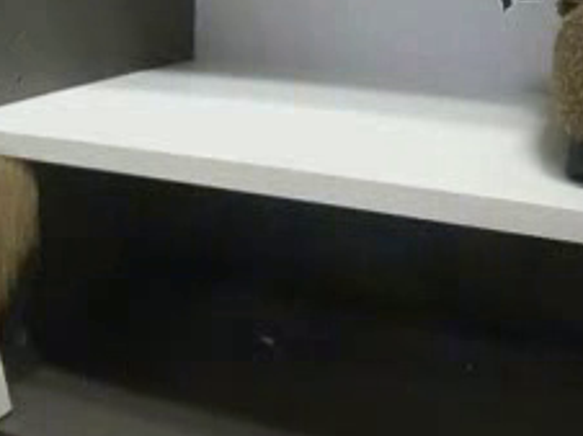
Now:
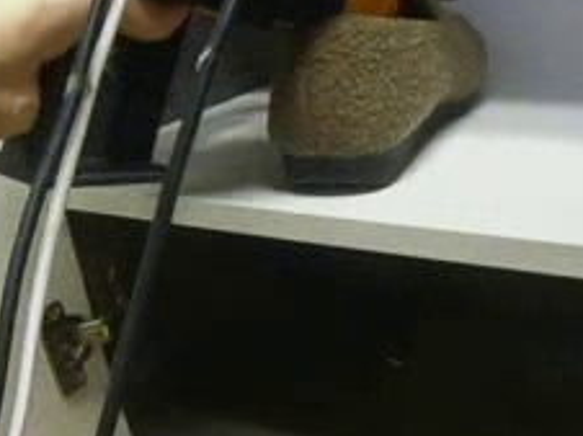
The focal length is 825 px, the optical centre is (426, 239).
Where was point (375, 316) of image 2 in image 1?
[249, 296]
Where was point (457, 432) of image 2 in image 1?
[332, 401]
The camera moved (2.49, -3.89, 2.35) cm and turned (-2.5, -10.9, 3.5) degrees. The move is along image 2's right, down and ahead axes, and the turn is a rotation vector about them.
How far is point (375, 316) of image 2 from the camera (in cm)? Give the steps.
In image 1: (249, 296)
Lens distortion: too large to triangulate
Estimated depth ≈ 63.0 cm
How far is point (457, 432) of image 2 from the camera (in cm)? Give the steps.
In image 1: (332, 401)
Lens distortion: too large to triangulate
Estimated depth ≈ 48.6 cm
